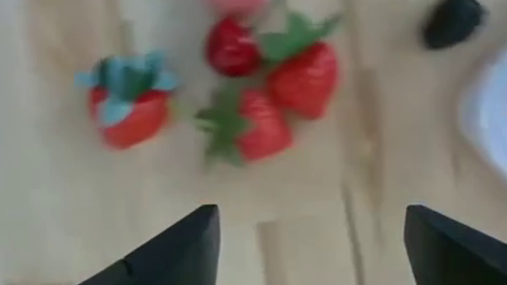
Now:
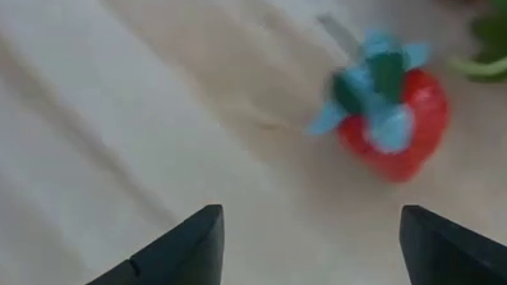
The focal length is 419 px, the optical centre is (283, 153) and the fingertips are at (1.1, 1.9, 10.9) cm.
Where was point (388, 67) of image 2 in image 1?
[134, 76]
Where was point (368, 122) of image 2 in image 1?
[105, 98]
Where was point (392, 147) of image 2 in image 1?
[108, 122]
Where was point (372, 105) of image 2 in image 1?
[113, 91]
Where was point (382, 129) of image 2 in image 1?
[109, 108]
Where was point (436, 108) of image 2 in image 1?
[150, 117]
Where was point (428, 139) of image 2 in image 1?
[134, 133]
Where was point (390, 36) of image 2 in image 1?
[164, 59]
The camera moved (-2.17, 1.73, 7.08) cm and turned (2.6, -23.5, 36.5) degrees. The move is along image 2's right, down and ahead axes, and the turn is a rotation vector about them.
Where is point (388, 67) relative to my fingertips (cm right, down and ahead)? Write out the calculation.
Match in image 1: (134, 76)
Lens distortion: small
With the camera's turn undone = (134, 76) rotated by (-2.6, 23.5, -36.5) degrees = (292, 144)
Parallax in x = 292 - 388 = -96 px
Pixels from centre = 292 - 283 = 9 px
Depth = (focal length * move right - pixels from centre * move ahead) / parallax = (419 * (-2.17) - 9 * 7.08) / (-96) = (-909.23 - 63.72) / (-96) = -972.95 / (-96) = 10.1 cm
Right of the camera = (x - centre x) * depth / focal length = (388 - 283) * 10.1 / 419 = 2.5 cm
Down from the camera = (y - centre y) * depth / focal length = (67 - 153) * 10.1 / 419 = -2.1 cm
Offset = (right, down, depth) - fingertips = (2.5, -2.1, 10.1) - (1.1, 1.9, 10.9) = (1.4, -4.0, -0.8) cm
Between the fingers? no
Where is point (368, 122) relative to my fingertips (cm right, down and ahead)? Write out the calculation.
Match in image 1: (105, 98)
Lens distortion: small
With the camera's turn undone = (105, 98) rotated by (-2.6, 23.5, -36.5) degrees = (284, 176)
Parallax in x = 284 - 368 = -84 px
Pixels from centre = 284 - 283 = 1 px
Depth = (focal length * move right - pixels from centre * move ahead) / parallax = (419 * (-2.17) - 1 * 7.08) / (-84) = (-909.23 - 7.08) / (-84) = -916.31 / (-84) = 10.9 cm
Right of the camera = (x - centre x) * depth / focal length = (368 - 283) * 10.9 / 419 = 2.2 cm
Down from the camera = (y - centre y) * depth / focal length = (122 - 153) * 10.9 / 419 = -0.8 cm
Offset = (right, down, depth) - fingertips = (2.2, -0.8, 10.9) - (1.1, 1.9, 10.9) = (1.1, -2.7, 0.0) cm
Between the fingers? no
